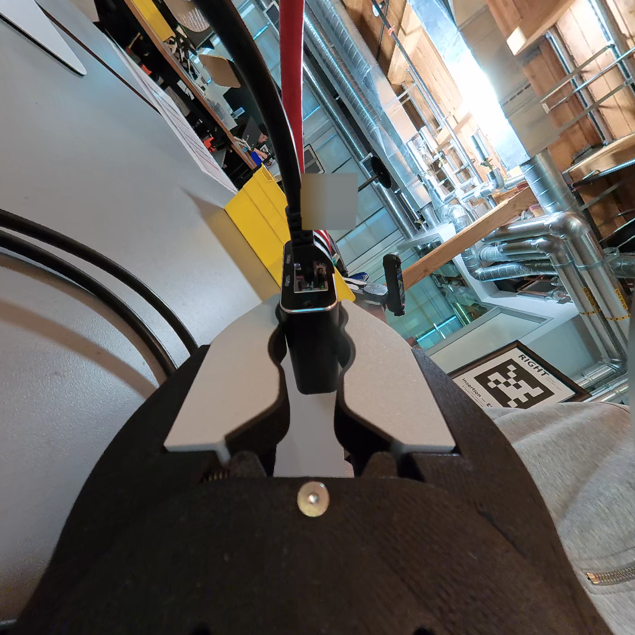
The point at x=285, y=241 or the switch @ x=314, y=350: which one is nearer the camera? Answer in JSON.
Answer:
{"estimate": "switch @ x=314, y=350"}
Between the point at x=440, y=348 and the point at x=620, y=62, which is at greater depth? Answer in JSON.
Answer:
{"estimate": "point at x=440, y=348"}
How much extra distance from the camera does the point at x=495, y=245 have compared with the point at x=179, y=172? Use metres. Answer in JSON.
Answer:
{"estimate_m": 3.27}
For this image, determine the depth of the point at x=633, y=190. Use metres. Answer in JSON.
Answer:
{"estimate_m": 2.47}
If you measured straight from the switch @ x=314, y=350 to the point at x=440, y=348 with a ruler, what would you get? Use metres. Answer in JSON.
Answer:
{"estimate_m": 4.37}
